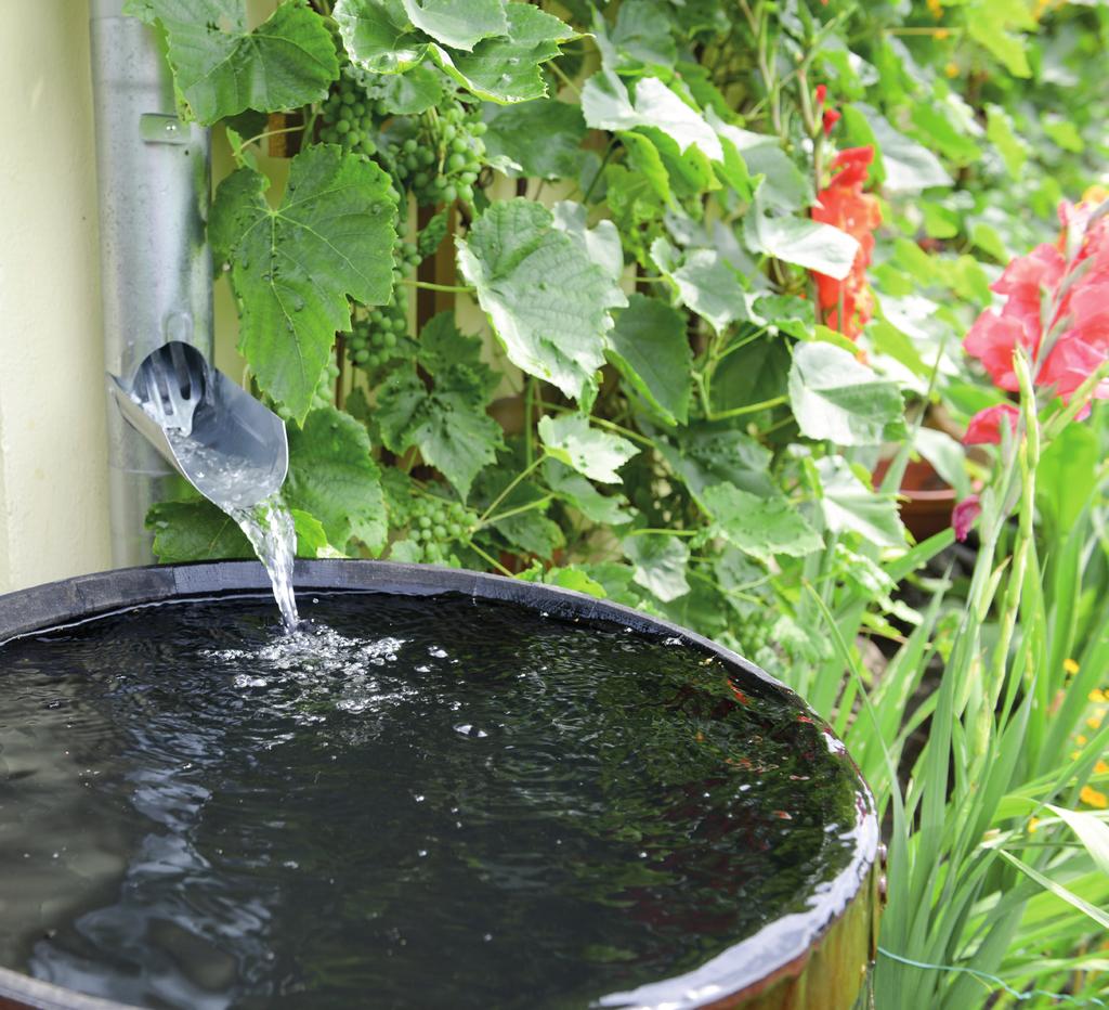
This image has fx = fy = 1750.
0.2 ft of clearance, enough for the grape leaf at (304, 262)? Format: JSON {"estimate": false}
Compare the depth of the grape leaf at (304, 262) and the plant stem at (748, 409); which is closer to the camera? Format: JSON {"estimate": "grape leaf"}
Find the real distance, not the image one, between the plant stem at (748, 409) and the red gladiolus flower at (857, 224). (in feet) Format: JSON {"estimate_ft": 0.8}
